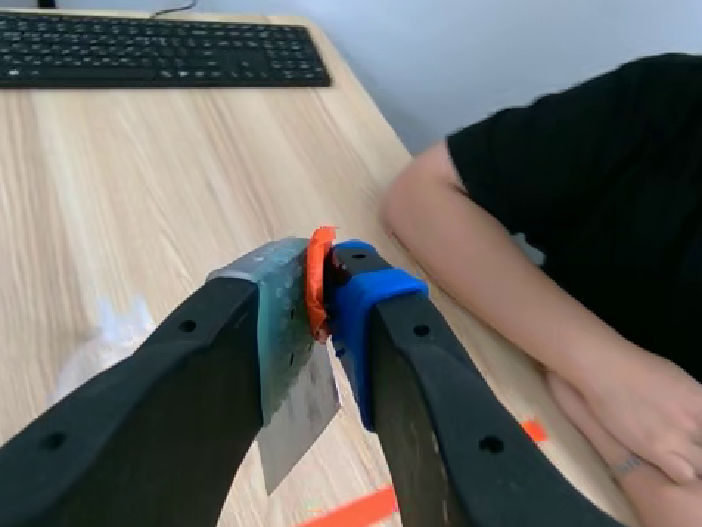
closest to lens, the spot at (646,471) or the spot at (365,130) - The spot at (646,471)
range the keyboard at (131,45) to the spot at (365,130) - 0.29 m
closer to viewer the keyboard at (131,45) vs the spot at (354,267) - The spot at (354,267)
